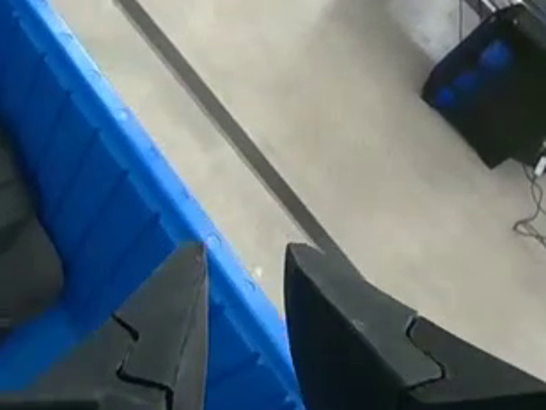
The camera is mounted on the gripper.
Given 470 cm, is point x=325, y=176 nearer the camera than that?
Yes.
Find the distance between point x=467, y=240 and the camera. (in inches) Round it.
92 in.
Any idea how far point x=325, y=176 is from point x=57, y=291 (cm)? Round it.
174 cm.
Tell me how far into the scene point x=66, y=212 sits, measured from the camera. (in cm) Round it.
38 cm.
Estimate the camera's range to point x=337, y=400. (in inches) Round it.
3 in.
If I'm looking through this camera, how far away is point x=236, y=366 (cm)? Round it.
34 cm.
